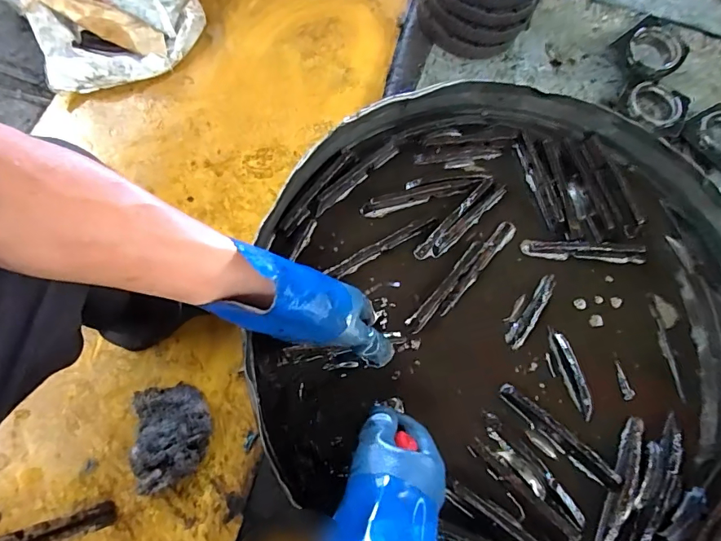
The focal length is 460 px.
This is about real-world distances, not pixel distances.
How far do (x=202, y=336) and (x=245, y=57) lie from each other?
695mm

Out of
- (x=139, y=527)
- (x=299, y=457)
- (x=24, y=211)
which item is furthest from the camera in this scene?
(x=139, y=527)

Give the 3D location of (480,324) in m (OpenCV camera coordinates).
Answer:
(0.135, 0.061, 0.511)

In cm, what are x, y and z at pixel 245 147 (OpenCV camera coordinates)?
(-25.2, -27.2, 100.3)

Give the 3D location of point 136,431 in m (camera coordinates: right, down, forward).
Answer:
(-0.386, 0.278, 0.787)

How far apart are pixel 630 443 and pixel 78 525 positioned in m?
0.731

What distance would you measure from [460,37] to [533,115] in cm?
55.7

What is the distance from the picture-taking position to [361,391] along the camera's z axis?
0.480 metres

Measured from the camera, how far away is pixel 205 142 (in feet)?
3.377

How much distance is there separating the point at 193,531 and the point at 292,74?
977 millimetres

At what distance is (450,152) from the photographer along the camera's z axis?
1.914ft

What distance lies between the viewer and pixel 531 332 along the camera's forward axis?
51.1 centimetres

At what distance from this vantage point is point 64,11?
97.4cm

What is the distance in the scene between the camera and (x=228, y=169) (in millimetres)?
995

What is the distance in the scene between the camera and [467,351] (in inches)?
19.57

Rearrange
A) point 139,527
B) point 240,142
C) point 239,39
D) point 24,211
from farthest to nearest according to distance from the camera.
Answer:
point 239,39 > point 240,142 > point 139,527 > point 24,211

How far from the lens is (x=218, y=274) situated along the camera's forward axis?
381 millimetres

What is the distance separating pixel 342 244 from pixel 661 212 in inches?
16.39

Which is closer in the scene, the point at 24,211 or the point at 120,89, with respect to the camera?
the point at 24,211

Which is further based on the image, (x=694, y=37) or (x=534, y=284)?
(x=694, y=37)

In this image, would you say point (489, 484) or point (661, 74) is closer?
point (489, 484)

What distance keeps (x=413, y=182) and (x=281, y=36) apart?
76.6 cm

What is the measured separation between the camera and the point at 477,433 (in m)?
0.466
